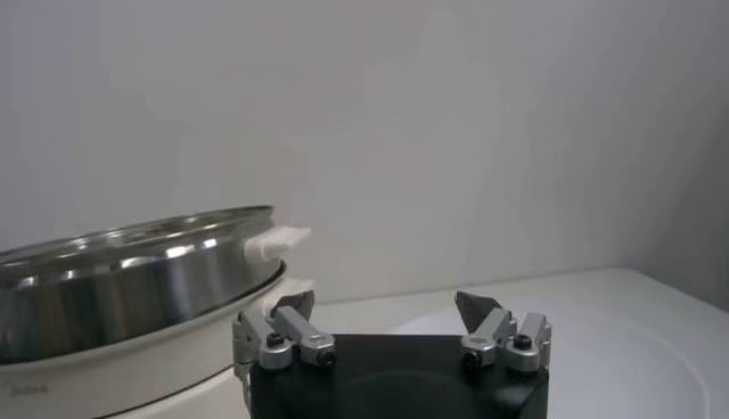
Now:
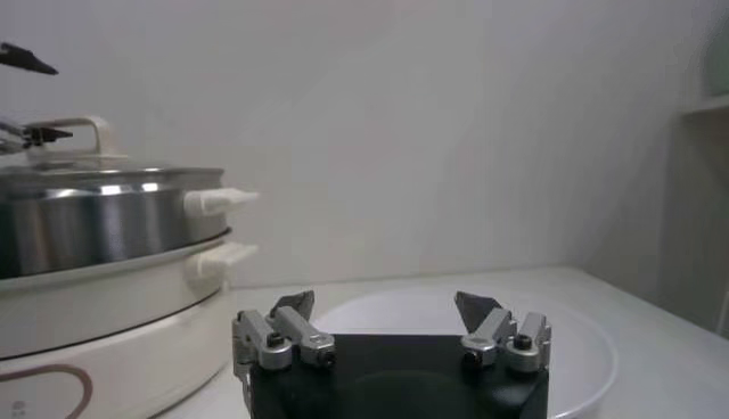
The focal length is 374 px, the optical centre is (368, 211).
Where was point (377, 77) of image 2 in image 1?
[411, 88]
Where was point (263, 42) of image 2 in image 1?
[294, 62]
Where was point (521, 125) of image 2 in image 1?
[564, 126]
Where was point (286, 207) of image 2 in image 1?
[327, 225]
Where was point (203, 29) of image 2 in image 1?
[234, 54]
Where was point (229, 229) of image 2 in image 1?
[284, 265]
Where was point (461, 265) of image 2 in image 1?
[508, 273]
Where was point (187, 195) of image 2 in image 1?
[246, 243]
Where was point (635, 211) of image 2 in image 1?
[694, 206]
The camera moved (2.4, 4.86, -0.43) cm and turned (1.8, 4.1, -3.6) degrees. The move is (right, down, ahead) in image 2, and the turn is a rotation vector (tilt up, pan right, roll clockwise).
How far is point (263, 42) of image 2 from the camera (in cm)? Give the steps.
Same point in image 1: (294, 62)
Lens distortion: small
Without the rotation = (294, 62) rotated by (-1.8, -4.1, 3.6) degrees = (276, 68)
Parallax in y = 68 − 42 = 26 px
Pixels from centre = 68 − 211 = -143 px
Depth = (focal length × move down − pixels from centre × move ahead) ÷ parallax = (374 × 4.86 − (-143) × (-0.43)) ÷ 26 = (1817.64 − 61.49) ÷ 26 = 1756.15 ÷ 26 = 67.5 cm
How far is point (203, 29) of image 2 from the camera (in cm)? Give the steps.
Same point in image 1: (234, 54)
Lens distortion: small
Without the rotation = (234, 54) rotated by (-1.8, -4.1, 3.6) degrees = (215, 55)
Parallax in y = 55 − 29 = 26 px
Pixels from centre = 55 − 211 = -156 px
Depth = (focal length × move down − pixels from centre × move ahead) ÷ parallax = (374 × 4.86 − (-156) × (-0.43)) ÷ 26 = (1817.64 − 67.08) ÷ 26 = 1750.56 ÷ 26 = 67.3 cm
